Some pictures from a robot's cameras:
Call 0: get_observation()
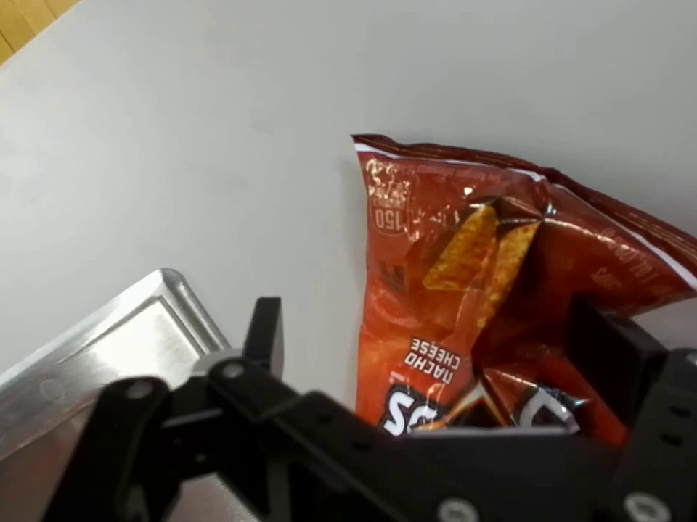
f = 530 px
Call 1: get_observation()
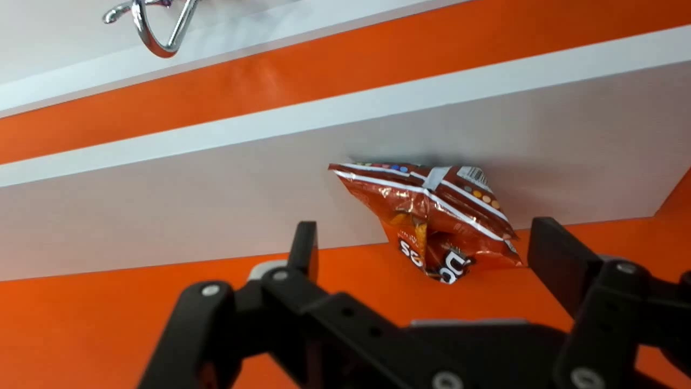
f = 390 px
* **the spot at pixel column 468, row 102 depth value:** 23.7 cm
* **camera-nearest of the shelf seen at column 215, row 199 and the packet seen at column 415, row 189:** the packet
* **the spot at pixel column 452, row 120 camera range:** 25.0 cm
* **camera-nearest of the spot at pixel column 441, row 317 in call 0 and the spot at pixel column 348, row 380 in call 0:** the spot at pixel column 441, row 317 in call 0
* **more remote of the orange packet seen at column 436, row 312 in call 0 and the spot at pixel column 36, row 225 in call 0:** the spot at pixel column 36, row 225 in call 0
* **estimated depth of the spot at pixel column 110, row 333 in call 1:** 46.6 cm
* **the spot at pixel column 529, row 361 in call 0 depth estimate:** 19.5 cm
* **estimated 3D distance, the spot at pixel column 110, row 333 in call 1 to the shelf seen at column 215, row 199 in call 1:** 26.1 cm
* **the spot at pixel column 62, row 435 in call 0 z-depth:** 26.0 cm
